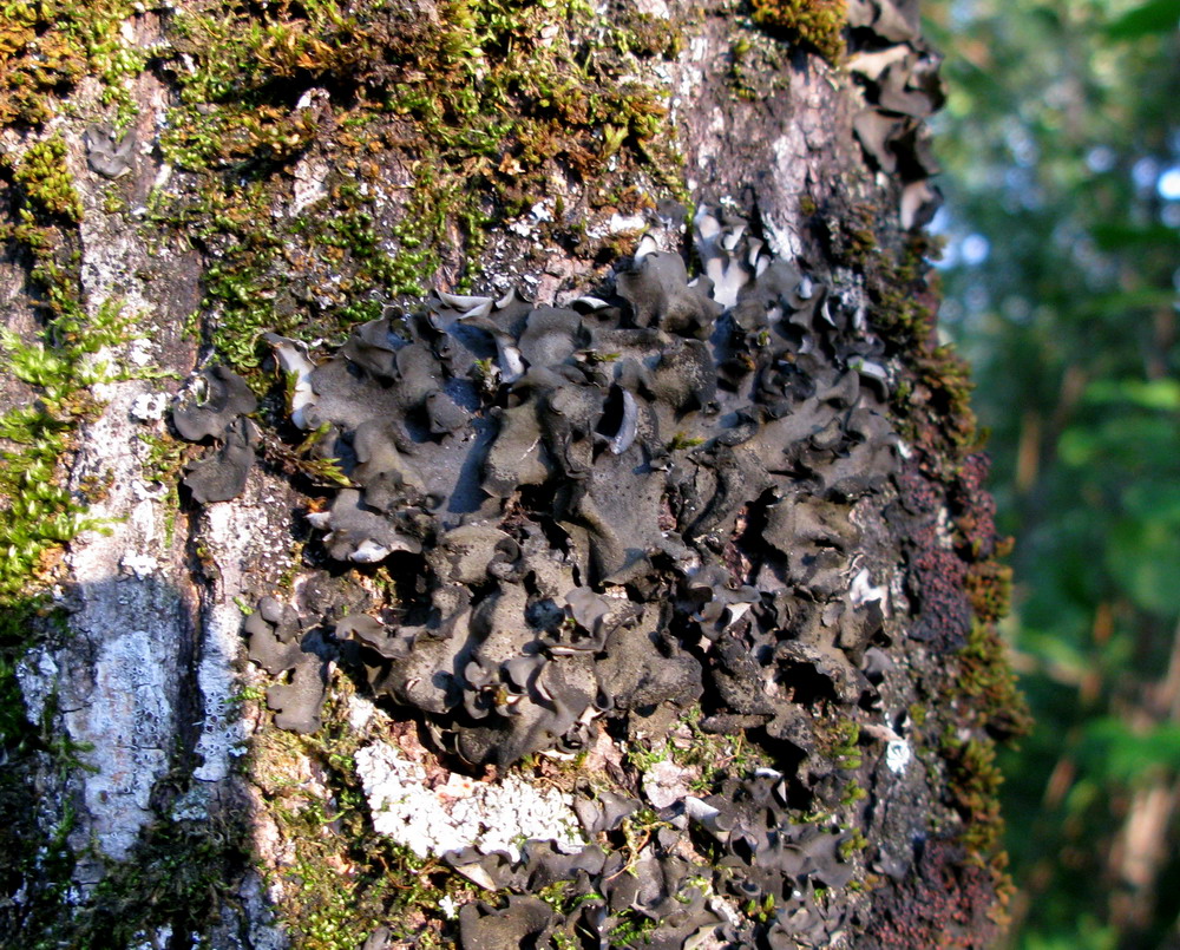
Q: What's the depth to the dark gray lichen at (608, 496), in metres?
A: 0.207
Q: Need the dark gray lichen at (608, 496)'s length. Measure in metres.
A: 0.125
